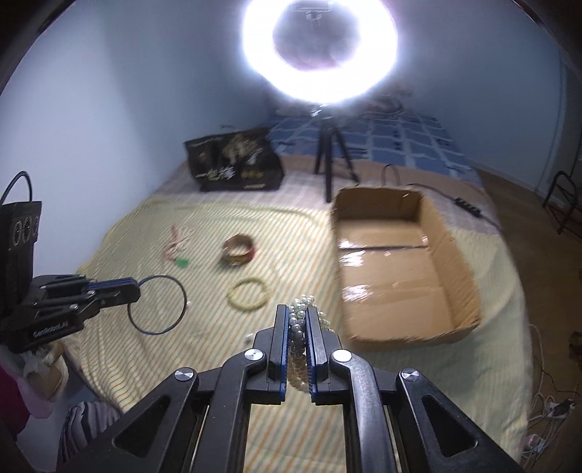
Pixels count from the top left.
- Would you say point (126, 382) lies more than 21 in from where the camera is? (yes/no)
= no
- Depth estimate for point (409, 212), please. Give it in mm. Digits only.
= 376
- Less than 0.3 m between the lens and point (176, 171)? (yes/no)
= no
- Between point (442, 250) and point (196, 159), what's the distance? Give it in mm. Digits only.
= 569
